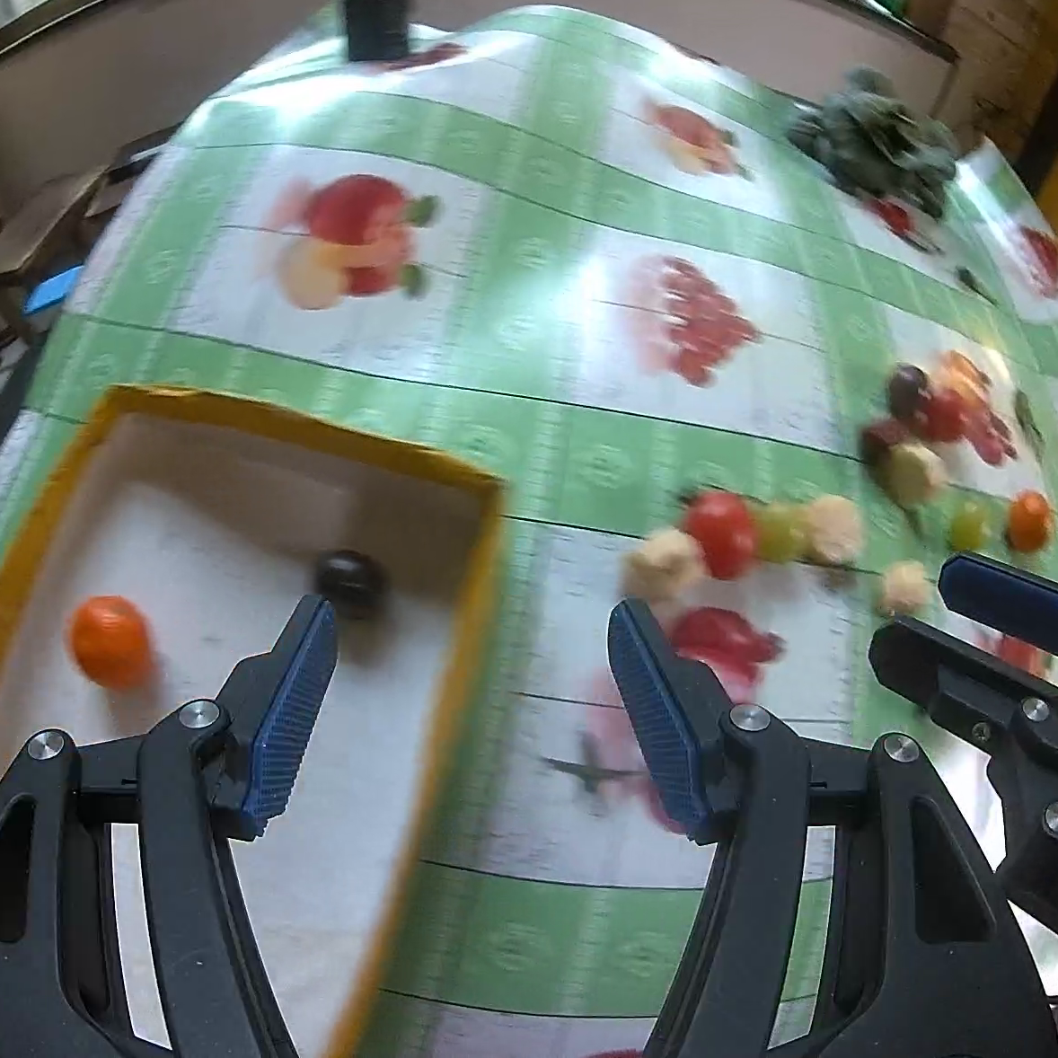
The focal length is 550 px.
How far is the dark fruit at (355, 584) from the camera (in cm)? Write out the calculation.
Actual span ≈ 2.6 cm
Endpoints: (315, 570), (385, 595)
Span in pixels = sqrt((385 - 315)^2 + (595 - 570)^2) = 74 px
Depth = focal length * actual span / span in pixels = 550 * 2.6 / 74 = 19.3 cm
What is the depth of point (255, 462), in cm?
22.5
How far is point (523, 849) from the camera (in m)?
0.160
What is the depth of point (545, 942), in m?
0.142
